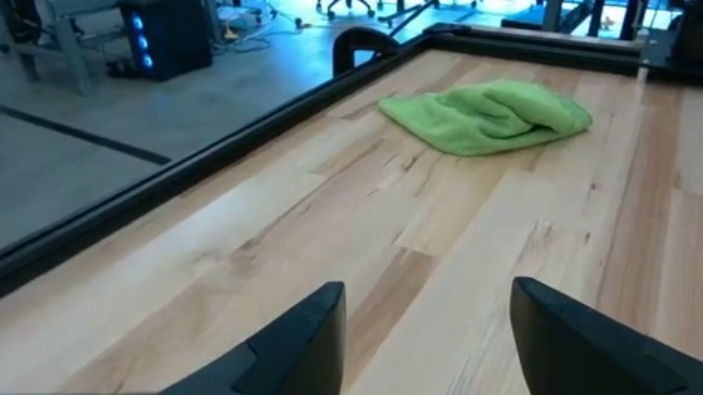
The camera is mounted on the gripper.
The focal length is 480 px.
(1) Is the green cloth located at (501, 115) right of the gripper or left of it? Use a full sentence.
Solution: Compared with the jaws, the green cloth located at (501, 115) is off to the right.
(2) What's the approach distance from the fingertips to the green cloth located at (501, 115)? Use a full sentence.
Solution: Ignoring sideways offset, the green cloth located at (501, 115) is ahead of the fingertips along the approach axis by 0.352 m.
